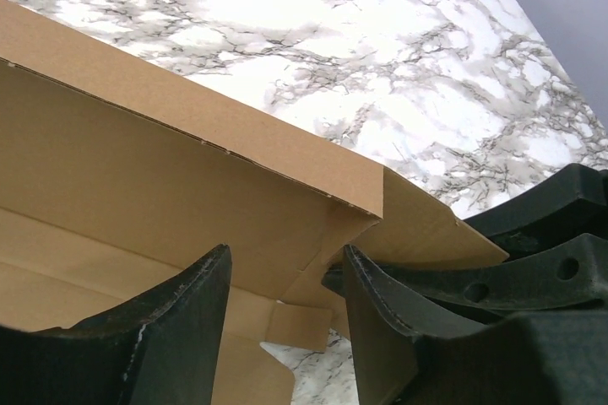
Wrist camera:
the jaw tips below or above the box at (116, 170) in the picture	Below
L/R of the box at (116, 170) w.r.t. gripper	Left
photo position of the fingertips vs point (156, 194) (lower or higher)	Lower
